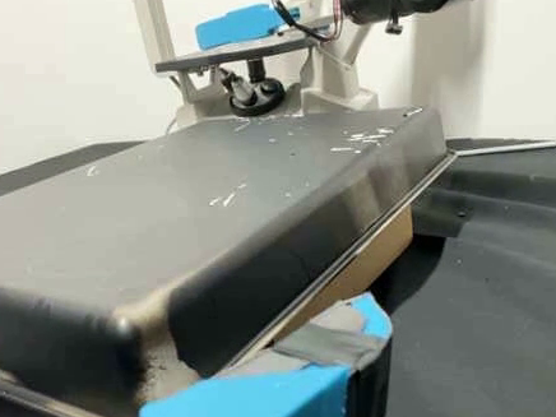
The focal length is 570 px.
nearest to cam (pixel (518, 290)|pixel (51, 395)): pixel (51, 395)
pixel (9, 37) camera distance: 1.08 m
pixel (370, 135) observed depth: 0.40 m
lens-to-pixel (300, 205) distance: 0.29 m
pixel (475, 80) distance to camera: 0.72 m
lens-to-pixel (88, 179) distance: 0.42 m
